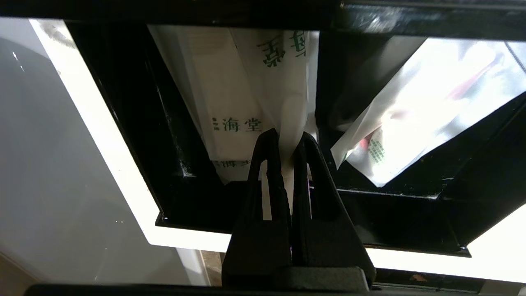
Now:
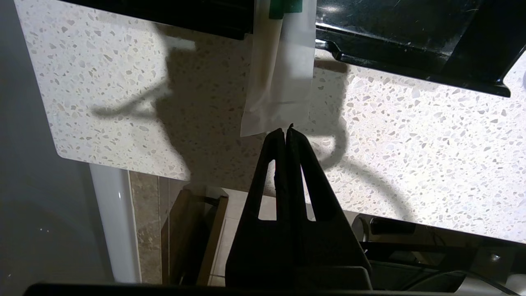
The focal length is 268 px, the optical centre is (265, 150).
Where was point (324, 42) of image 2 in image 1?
hidden
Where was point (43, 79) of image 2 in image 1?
[135, 212]
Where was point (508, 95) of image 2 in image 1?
[469, 257]
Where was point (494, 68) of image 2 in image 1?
[460, 236]
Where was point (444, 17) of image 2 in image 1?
[427, 182]
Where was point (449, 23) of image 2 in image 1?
[431, 184]
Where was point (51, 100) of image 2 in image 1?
[142, 221]
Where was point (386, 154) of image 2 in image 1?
hidden
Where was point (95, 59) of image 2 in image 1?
hidden
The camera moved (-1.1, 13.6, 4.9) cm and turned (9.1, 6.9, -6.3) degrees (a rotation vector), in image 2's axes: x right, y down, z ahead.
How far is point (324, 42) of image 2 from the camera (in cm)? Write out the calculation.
Match in image 1: hidden, so can't triangulate
Depth ≈ 13.2 cm
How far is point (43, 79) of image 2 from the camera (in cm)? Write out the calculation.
Match in image 1: (135, 212)
Lens distortion: small
Without the rotation = (135, 212) rotated by (-9.1, -6.9, 6.3) degrees = (75, 247)
Shift in y = 247 - 79 = 168 px
Pixels from centre = 247 - 150 = 97 px
Depth = (focal length * move down - pixels from centre * move ahead) / shift = (268 * 13.6 - 97 * 4.9) / 168 = (3644.8 - 475.3) / 168 = 3169.5 / 168 = 18.9 cm
